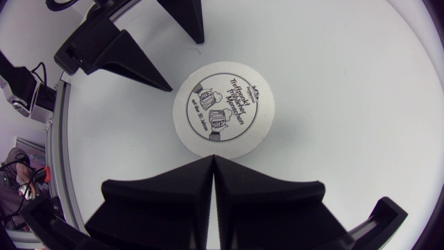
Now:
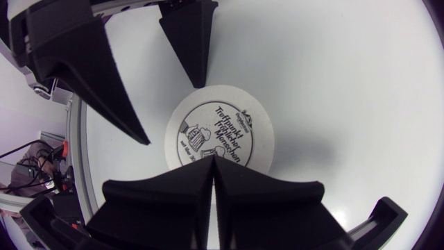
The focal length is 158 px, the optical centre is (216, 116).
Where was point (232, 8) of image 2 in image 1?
[241, 51]
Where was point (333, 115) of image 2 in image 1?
[329, 174]
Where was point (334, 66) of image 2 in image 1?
[335, 129]
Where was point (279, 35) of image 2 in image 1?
[290, 95]
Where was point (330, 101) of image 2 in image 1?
[328, 162]
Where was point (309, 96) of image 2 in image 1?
[312, 159]
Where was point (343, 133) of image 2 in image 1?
[334, 188]
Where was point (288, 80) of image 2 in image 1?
[295, 144]
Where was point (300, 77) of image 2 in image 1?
[305, 141]
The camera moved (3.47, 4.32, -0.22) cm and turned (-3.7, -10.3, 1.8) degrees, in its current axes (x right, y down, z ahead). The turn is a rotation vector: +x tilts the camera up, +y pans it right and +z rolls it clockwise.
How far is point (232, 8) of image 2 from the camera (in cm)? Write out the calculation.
Same point in image 1: (241, 51)
Lens distortion: too large to triangulate
Estimated depth ≈ 15.4 cm
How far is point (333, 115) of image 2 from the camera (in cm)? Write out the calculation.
Same point in image 1: (329, 174)
Lens distortion: too large to triangulate
Estimated depth ≈ 9.4 cm
